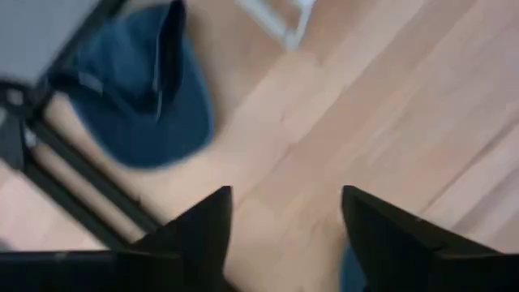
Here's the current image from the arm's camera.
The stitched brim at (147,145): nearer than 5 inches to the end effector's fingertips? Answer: No.
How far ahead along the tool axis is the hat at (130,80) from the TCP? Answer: 24.7 centimeters.
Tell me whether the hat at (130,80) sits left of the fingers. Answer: Yes.
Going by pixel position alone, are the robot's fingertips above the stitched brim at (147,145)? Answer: No.
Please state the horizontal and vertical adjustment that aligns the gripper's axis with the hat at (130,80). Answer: Left by 17.9 centimeters, up by 2.3 centimeters.
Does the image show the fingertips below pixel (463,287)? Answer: No.
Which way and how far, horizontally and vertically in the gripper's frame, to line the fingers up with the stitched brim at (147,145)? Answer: Left by 16.2 centimeters, down by 5.8 centimeters.
